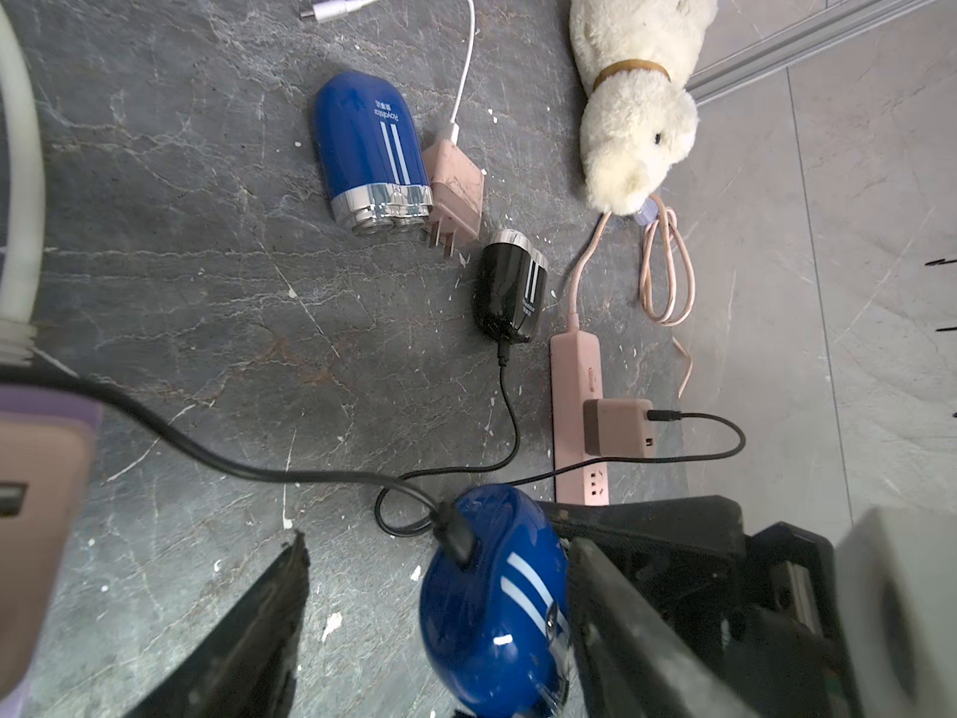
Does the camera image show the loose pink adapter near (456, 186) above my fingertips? Yes.
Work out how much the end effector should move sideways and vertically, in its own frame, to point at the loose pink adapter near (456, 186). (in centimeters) It's 1.2 centimeters right and 5.8 centimeters up.
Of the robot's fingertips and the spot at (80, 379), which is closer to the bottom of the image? The robot's fingertips are nearer the bottom of the image than the spot at (80, 379).
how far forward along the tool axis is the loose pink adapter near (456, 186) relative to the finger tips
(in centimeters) The loose pink adapter near (456, 186): 18.7 centimeters.
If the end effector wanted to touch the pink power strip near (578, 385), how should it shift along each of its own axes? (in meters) Go 0.115 meters right, 0.088 meters down and 0.215 meters forward.
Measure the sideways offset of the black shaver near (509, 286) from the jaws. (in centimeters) For the black shaver near (509, 286): 4.7 centimeters right.
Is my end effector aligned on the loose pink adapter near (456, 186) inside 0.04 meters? no
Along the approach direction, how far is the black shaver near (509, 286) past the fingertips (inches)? Estimated 7.4 inches.
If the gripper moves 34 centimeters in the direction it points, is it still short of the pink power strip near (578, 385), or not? no
